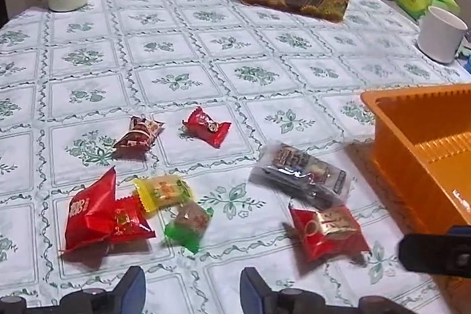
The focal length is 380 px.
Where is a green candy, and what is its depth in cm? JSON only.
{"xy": [187, 224], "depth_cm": 26.5}
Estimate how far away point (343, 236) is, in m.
0.260
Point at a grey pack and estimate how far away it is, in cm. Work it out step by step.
Location: (299, 173)
Edge pixels: (258, 158), (348, 196)
Size in the image = √((348 − 258)² + (196 − 158)²) = 98 px
Actual size ≈ 8.3 cm
Distance from the camera = focal length × actual size / size in the image = 380 × 8.3 / 98 = 32.2 cm
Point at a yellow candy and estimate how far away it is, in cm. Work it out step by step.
Location: (162, 190)
Edge pixels: (139, 199), (184, 181)
Size in the image = √((184 − 139)² + (199 − 181)²) = 48 px
Actual size ≈ 3.9 cm
Distance from the camera = focal length × actual size / size in the image = 380 × 3.9 / 48 = 30.9 cm
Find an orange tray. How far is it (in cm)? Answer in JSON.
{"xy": [406, 146], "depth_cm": 27.5}
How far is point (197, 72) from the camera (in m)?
0.428
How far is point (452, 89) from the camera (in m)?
0.356
